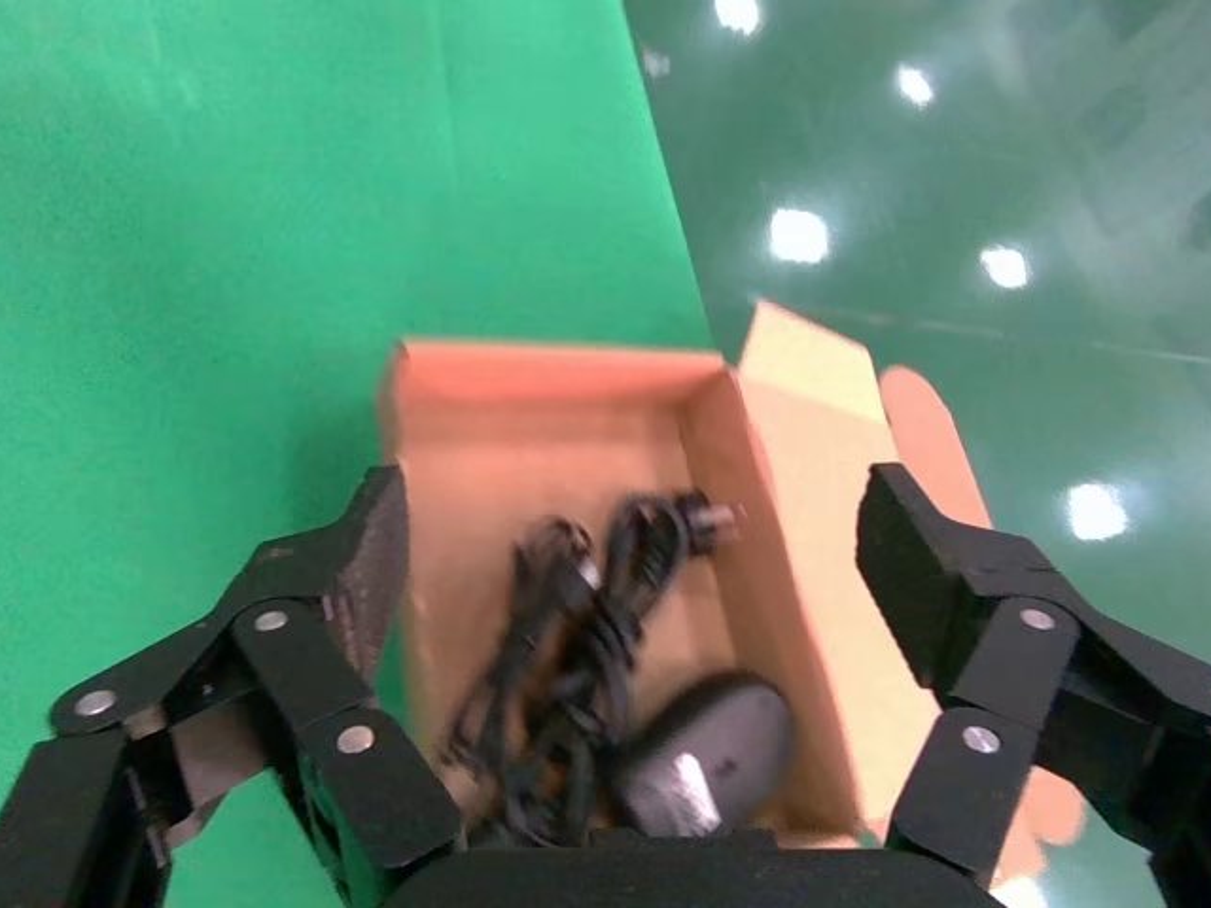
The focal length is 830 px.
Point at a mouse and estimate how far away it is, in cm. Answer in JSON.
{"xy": [706, 746], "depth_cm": 35.8}
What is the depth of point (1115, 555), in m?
0.613
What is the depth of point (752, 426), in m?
0.422
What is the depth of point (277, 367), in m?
0.384
